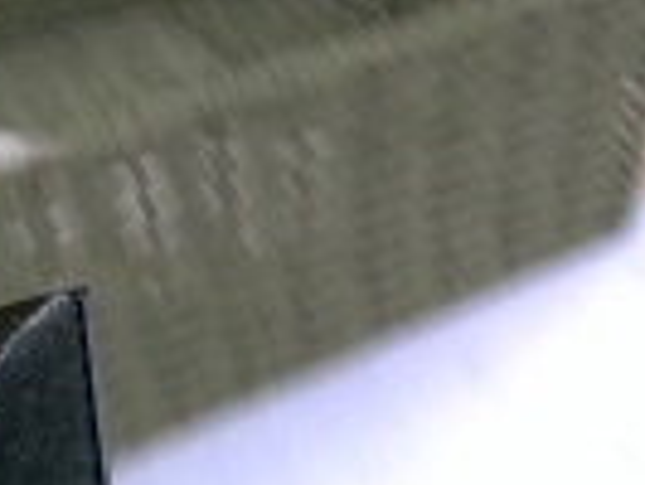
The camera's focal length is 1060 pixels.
Of the spot at pixel (138,206) and the spot at pixel (235,468), the one farther from the camera is the spot at pixel (235,468).
The spot at pixel (167,84) has a depth from the camera of 19.5in.
Measured in 3D, the distance from the spot at pixel (196,458) to the spot at pixel (167,84) is 8.4in.
The actual distance between the spot at pixel (395,341) and the spot at pixel (443,482) is close to 2.5in.
A straight line from the spot at pixel (254,346) to the spot at pixel (235,468) would be 1.5in long.
The depth of the spot at pixel (443,482) is 12.7in.
